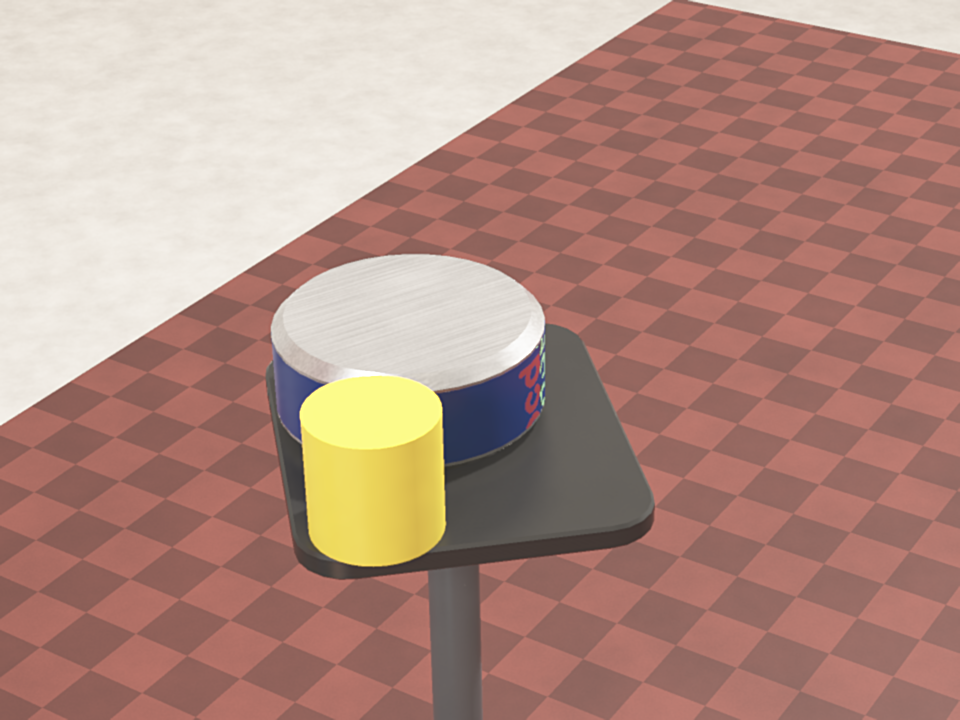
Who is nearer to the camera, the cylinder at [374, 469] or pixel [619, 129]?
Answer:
cylinder at [374, 469]
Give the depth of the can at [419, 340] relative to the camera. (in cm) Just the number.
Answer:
60.8
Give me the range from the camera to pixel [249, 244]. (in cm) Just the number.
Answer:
292.1
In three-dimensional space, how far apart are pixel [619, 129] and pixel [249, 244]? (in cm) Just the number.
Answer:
162.9
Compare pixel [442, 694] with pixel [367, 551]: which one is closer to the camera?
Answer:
pixel [367, 551]
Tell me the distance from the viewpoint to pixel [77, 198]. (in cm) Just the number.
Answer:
306.6
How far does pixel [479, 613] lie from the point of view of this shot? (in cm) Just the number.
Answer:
66.3
